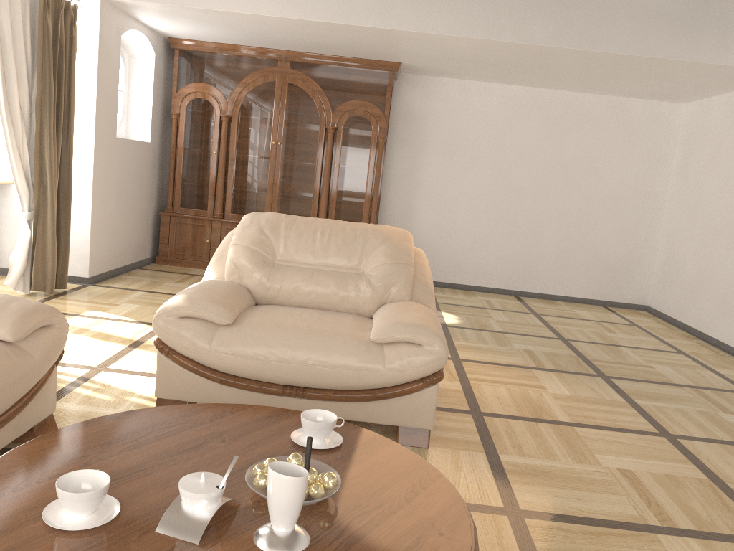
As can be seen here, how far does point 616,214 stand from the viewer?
7.08 metres

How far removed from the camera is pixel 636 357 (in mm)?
4933

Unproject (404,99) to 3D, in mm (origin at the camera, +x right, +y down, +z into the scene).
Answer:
(413, -1930, 6972)

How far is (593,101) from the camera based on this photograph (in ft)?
22.7

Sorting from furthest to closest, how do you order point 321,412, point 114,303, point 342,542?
point 114,303, point 321,412, point 342,542

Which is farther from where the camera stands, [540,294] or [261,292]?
[540,294]

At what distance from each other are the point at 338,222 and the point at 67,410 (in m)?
1.60

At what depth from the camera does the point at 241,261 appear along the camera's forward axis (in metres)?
3.25

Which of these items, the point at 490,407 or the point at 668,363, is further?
the point at 668,363

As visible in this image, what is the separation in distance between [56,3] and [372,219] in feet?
11.0

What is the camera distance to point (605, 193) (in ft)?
23.1

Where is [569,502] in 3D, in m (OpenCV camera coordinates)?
(0.78, 0.88, 2.46)

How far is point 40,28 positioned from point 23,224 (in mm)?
1384

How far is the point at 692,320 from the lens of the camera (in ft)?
20.3

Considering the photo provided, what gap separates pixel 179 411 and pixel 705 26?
4914 millimetres

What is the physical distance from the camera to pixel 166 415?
1.88 meters

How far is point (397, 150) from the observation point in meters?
7.06

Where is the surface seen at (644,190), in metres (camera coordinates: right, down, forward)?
(3.07, -0.94, 7.03)

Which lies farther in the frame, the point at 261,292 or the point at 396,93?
the point at 396,93

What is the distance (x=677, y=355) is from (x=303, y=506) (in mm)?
4564

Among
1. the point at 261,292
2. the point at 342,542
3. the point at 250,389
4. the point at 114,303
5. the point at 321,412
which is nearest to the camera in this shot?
the point at 342,542

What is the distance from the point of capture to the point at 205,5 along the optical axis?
498 cm

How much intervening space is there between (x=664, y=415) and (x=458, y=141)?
4.15m
